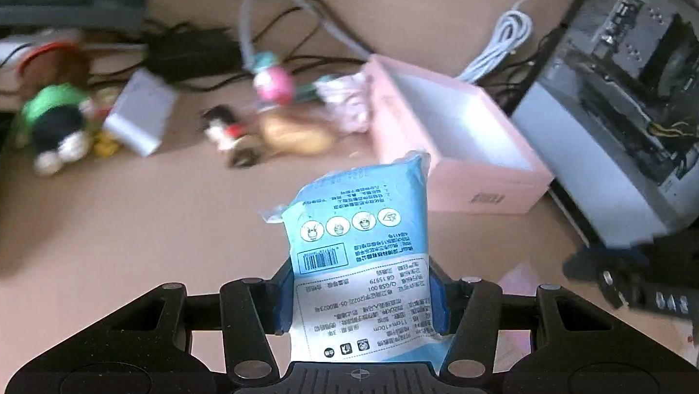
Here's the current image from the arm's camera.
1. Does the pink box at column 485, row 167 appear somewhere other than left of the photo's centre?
Yes.
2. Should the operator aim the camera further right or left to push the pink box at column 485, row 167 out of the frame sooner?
Left.
